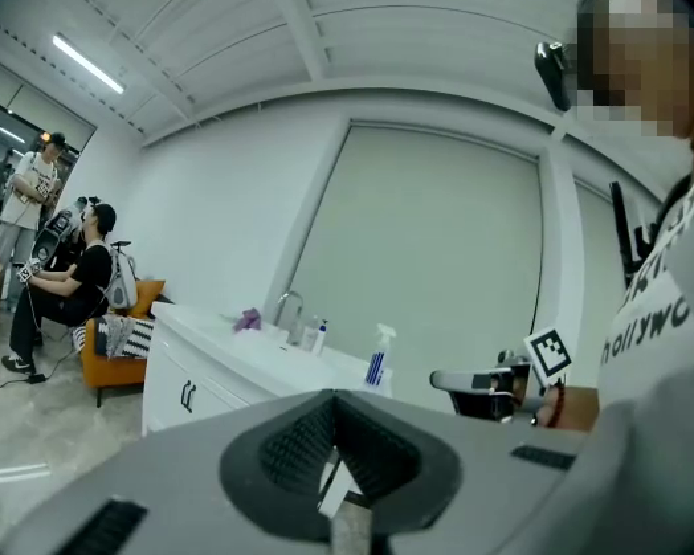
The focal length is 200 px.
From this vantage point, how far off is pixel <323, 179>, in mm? 1376 millimeters
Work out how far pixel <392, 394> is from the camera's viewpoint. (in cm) 101.9 centimeters
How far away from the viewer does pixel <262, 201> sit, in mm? 1279 millimeters
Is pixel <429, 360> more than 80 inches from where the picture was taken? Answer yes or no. No
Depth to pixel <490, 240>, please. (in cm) 110.8 centimeters
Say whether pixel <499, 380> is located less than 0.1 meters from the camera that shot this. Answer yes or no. No
